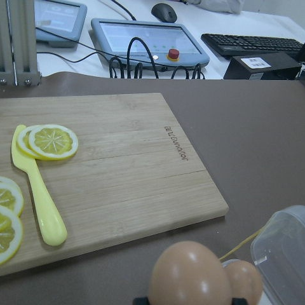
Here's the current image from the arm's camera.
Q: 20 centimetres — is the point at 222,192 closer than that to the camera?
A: nope
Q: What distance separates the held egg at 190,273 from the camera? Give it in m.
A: That's 0.142 metres.
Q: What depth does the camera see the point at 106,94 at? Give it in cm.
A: I'd estimate 49.0 centimetres.
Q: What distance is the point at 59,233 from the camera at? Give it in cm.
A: 28.7 centimetres.
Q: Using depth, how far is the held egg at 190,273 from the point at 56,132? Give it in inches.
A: Just about 11.2 inches.
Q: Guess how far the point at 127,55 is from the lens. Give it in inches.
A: Approximately 24.6 inches.
